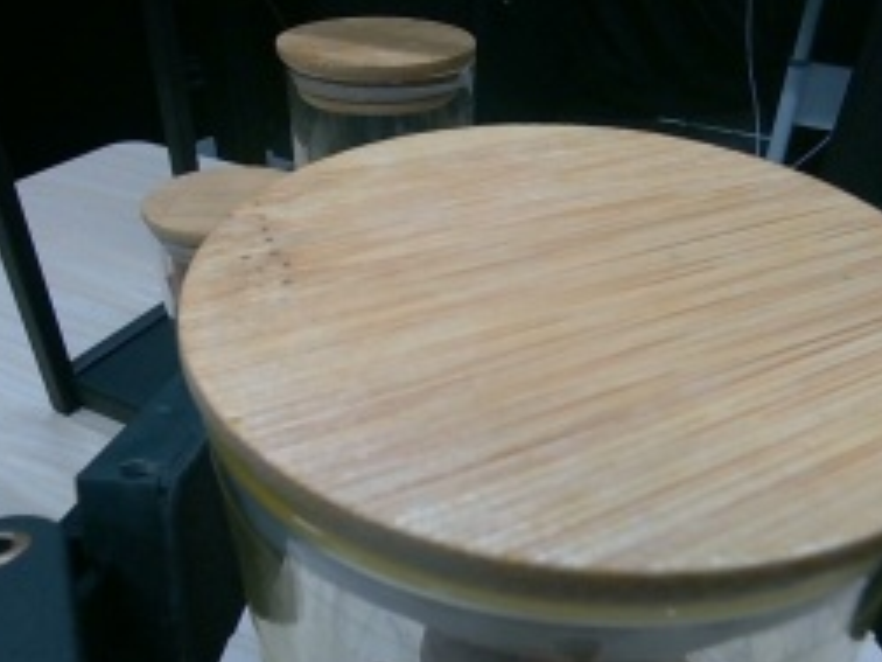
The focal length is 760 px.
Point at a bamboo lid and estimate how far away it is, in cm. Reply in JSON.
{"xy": [358, 50], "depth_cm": 24.1}
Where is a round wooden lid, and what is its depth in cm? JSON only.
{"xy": [596, 376], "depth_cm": 6.0}
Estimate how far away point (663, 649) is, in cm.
5.0
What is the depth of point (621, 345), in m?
0.06
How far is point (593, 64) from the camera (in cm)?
222.1
